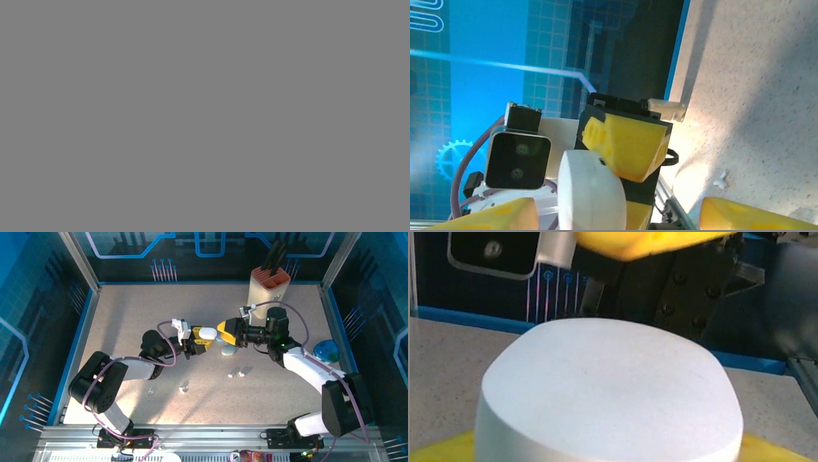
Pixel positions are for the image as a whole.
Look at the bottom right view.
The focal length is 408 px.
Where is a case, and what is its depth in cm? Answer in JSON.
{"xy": [606, 428], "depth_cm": 5.1}
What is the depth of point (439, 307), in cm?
80.6
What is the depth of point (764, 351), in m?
0.71
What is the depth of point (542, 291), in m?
0.75
